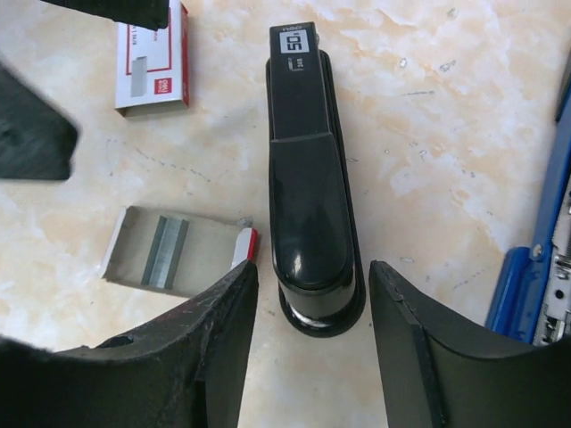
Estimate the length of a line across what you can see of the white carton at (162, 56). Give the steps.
Physical size ≈ 4.0 cm
Endpoints: (117, 57), (187, 56)
Size in pixels = √((187 − 117)² + (57 − 56)²) = 70 px
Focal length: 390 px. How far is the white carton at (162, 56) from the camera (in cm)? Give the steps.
Distance from the camera = focal length × physical size ÷ size in pixels = 390 × 4.0 ÷ 70 = 22.3 cm
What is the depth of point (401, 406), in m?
0.096
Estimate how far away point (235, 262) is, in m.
0.190
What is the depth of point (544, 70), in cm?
21.7
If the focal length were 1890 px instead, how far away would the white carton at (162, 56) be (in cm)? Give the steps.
Distance from the camera = focal length × physical size ÷ size in pixels = 1890 × 4.0 ÷ 70 = 108.0 cm
